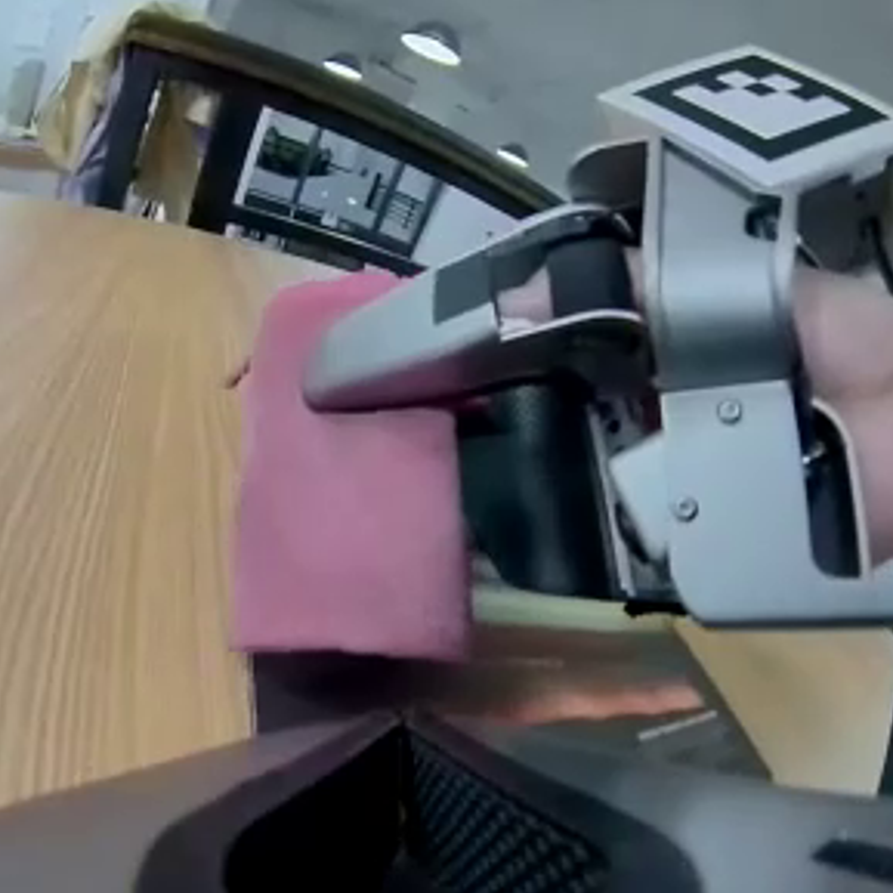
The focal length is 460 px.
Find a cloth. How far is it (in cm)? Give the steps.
Pixel: (344, 508)
Opposite edges: (242, 466), (458, 466)
Apparent size = 458 - 242 = 216 px
Actual size ~ 7.0 cm
Depth = focal length * actual size / apparent size = 460 * 7.0 / 216 = 14.9 cm
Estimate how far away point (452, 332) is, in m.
0.12
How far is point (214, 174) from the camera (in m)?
0.60
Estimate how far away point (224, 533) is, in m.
0.17
